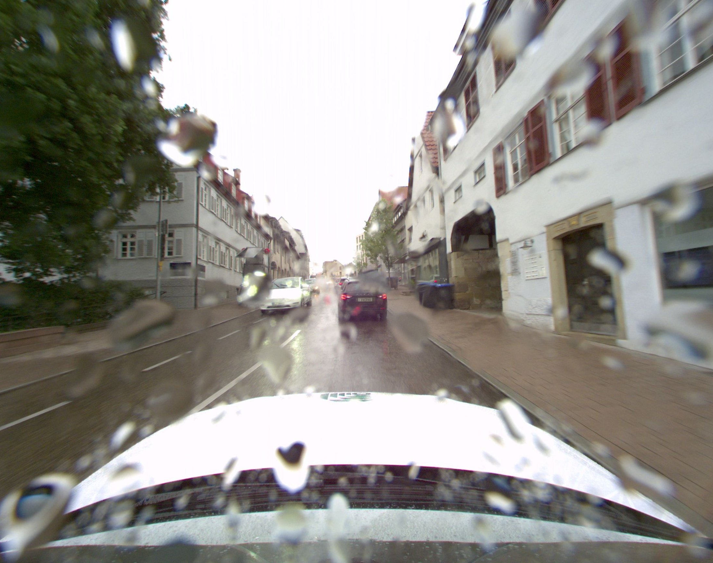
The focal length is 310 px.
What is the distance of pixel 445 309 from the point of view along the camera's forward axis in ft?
44.1

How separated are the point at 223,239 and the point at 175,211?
4462 millimetres

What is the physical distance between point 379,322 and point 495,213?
4.94 meters

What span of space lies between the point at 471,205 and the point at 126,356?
36.8 feet

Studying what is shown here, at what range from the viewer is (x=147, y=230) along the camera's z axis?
50.1 ft

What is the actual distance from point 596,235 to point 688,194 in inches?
53.4

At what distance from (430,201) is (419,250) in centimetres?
269

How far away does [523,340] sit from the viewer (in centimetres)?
668

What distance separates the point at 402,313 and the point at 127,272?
13545 mm

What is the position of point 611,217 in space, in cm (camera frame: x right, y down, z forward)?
(457, -113, 587)

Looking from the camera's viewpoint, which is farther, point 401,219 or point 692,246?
point 401,219

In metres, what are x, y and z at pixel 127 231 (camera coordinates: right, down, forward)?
(-11.62, -2.52, 15.28)

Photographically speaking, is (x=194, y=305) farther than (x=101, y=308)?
Yes

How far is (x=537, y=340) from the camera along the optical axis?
6.66 m

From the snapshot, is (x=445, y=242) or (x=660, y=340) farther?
(x=445, y=242)

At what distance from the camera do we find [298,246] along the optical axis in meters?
73.7

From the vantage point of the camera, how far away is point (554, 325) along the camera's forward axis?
7.55 m

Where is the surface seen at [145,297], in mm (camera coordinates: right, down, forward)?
(-8852, 649, 12766)

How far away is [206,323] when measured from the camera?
11.4 metres

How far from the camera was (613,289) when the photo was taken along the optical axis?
5.88 metres

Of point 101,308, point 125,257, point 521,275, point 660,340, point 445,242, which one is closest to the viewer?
point 660,340

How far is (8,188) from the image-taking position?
8.09 metres

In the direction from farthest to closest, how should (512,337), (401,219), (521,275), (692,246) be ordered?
1. (401,219)
2. (521,275)
3. (512,337)
4. (692,246)
